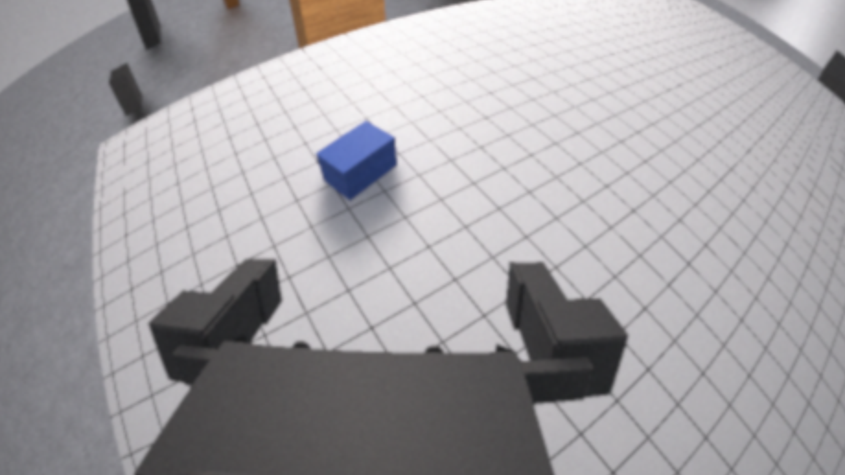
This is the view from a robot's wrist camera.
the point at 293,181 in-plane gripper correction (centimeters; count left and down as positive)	[9.9, -0.8]
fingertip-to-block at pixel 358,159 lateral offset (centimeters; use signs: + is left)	3.7
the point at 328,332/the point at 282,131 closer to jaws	point at 328,332
